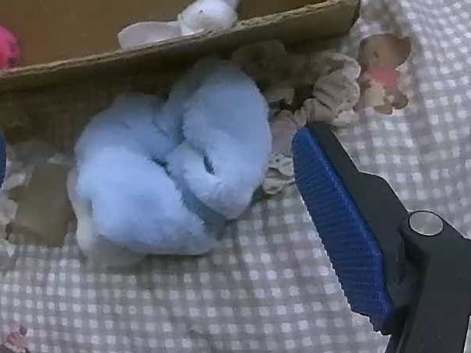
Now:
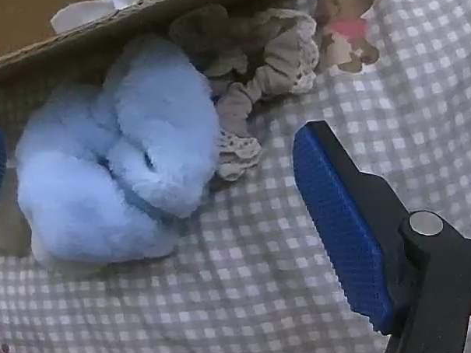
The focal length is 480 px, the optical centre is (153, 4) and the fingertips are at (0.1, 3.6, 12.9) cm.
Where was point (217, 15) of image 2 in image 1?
[276, 50]
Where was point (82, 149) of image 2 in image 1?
[143, 150]
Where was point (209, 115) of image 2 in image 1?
[265, 132]
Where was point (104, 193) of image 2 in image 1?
[165, 189]
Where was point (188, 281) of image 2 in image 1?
[220, 279]
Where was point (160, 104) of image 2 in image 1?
[225, 116]
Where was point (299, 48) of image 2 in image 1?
[343, 87]
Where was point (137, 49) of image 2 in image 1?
[210, 67]
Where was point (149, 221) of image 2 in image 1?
[198, 220]
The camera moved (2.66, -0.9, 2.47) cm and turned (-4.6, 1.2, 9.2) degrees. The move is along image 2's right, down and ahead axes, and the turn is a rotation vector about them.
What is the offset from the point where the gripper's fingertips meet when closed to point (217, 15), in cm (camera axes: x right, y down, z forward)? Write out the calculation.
Same point in image 1: (276, 50)
Lens distortion: small
Corrected for the turn = (276, 50) rotated by (4.6, -1.2, -9.2) degrees = (268, -8)
Parallax in x = 268 - 217 = 51 px
Pixels from centre = 268 - 153 = 115 px
Depth = (focal length · move right - pixels from centre · move ahead) / parallax = (480 · 2.66 - 115 · 2.47) / 51 = (1276.8 - 284.05) / 51 = 992.75 / 51 = 19.5 cm
Right of the camera = (x - centre x) · depth / focal length = (217 - 153) · 19.5 / 480 = 2.6 cm
Down from the camera = (y - centre y) · depth / focal length = (15 - 4) · 19.5 / 480 = 0.4 cm
Offset = (right, down, depth) - fingertips = (2.6, 0.4, 19.5) - (0.1, 3.6, 12.9) = (2.5, -3.2, 6.6) cm
Between the fingers? no
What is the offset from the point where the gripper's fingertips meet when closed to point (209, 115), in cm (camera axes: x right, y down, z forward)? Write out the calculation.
Same point in image 1: (265, 132)
Lens distortion: too large to triangulate
Estimated depth ≈ 15.3 cm
Right of the camera = (x - centre x) · depth / focal length = (209 - 153) · 15.3 / 480 = 1.8 cm
Down from the camera = (y - centre y) · depth / focal length = (115 - 4) · 15.3 / 480 = 3.5 cm
Offset = (right, down, depth) - fingertips = (1.8, 3.5, 15.3) - (0.1, 3.6, 12.9) = (1.7, -0.1, 2.4) cm
Between the fingers? no
